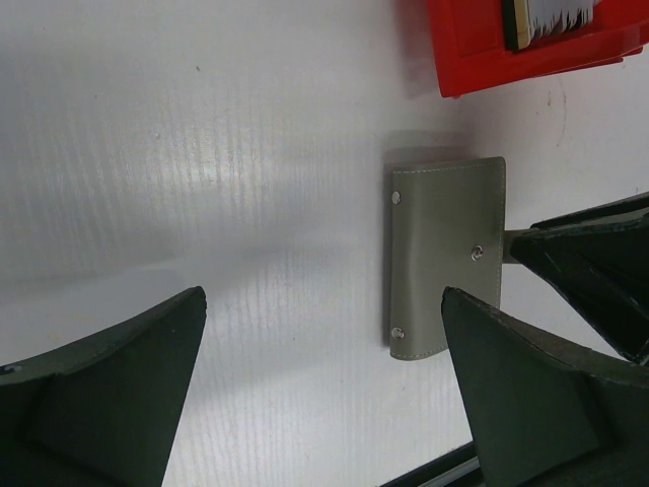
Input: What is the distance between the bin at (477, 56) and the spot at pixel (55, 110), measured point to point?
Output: Around 160 mm.
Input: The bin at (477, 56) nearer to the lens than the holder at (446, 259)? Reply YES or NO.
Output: YES.
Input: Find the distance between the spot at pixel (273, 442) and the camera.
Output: It's about 200 mm away.
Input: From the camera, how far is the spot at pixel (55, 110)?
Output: It's roughly 132 mm from the lens.
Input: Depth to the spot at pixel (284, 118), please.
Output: I'd say 170 mm.
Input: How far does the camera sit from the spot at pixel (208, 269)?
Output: Around 167 mm.
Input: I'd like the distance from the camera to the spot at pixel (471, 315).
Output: It's about 121 mm away.
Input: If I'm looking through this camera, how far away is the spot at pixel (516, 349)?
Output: It's about 91 mm away.
